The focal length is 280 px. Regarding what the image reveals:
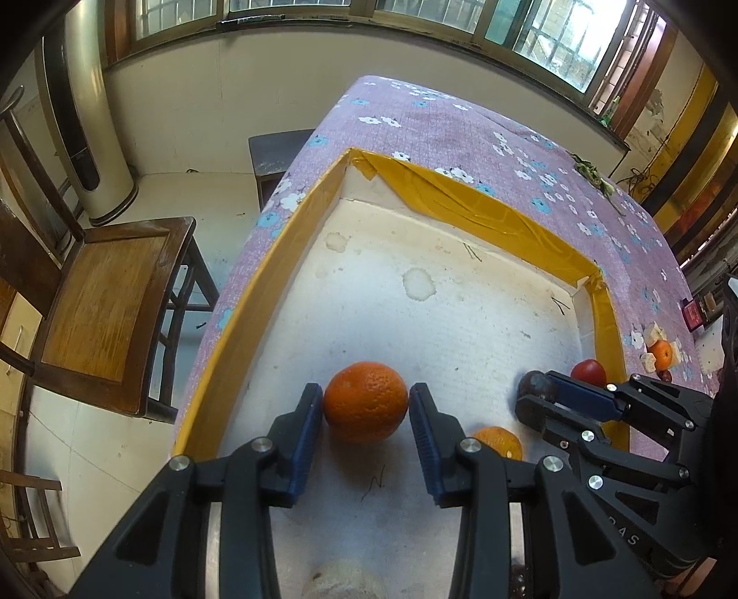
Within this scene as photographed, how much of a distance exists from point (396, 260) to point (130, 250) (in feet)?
2.02

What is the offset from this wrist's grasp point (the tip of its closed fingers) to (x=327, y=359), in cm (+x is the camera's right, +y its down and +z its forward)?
(-1.8, -1.4, 0.8)

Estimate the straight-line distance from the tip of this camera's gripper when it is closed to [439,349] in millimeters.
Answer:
52

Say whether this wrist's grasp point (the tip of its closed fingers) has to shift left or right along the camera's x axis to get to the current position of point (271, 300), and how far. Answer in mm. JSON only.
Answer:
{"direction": "left", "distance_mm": 42}

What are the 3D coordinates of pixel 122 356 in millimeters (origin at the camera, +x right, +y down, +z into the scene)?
(-427, 70, 361)

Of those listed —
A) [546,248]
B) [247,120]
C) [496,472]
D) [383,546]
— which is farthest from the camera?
[247,120]

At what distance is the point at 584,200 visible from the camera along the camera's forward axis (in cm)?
33.1

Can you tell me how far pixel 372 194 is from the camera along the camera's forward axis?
189 mm

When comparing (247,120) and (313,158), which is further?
(247,120)

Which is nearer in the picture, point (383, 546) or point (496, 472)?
point (496, 472)

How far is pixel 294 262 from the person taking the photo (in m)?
0.14

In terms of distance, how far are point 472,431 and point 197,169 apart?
1.79 m

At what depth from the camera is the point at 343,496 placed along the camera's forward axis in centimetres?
10.9

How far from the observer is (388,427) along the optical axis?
0.11m

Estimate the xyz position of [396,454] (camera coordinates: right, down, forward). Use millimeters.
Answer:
(15, 65, 124)

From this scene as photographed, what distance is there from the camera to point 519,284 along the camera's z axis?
0.641 ft

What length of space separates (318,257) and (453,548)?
0.18 metres

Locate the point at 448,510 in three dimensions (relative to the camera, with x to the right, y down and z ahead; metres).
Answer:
(0.042, 0.097, 0.114)

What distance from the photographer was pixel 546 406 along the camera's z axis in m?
0.12

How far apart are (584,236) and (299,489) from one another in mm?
392

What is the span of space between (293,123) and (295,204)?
121.6cm

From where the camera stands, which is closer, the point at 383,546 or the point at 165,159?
the point at 383,546

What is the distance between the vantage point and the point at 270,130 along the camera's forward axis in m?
1.09

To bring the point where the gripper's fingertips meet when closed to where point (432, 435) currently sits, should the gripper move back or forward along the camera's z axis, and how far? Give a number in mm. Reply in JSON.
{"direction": "back", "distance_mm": 47}

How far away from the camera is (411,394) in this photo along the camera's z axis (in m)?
0.11

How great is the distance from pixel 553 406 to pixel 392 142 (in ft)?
0.95

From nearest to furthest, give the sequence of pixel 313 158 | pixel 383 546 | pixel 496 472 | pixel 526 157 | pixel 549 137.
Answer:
pixel 496 472, pixel 383 546, pixel 313 158, pixel 526 157, pixel 549 137
